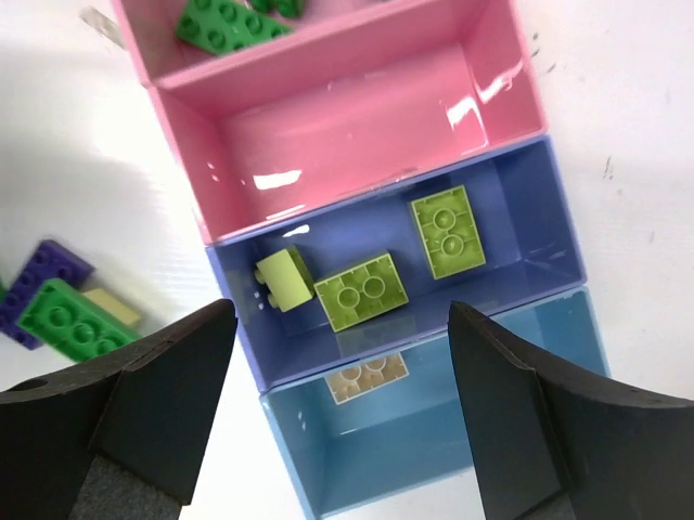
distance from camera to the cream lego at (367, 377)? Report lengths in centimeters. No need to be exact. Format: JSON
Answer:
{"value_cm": 25}
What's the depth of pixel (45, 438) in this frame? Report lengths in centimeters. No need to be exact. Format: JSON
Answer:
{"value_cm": 6}
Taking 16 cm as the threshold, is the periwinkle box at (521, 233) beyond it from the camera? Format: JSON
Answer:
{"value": true}
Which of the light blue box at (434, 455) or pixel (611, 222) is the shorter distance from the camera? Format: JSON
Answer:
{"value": "light blue box at (434, 455)"}
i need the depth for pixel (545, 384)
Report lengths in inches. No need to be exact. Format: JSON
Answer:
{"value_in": 3}
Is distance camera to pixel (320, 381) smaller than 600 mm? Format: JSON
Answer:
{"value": true}
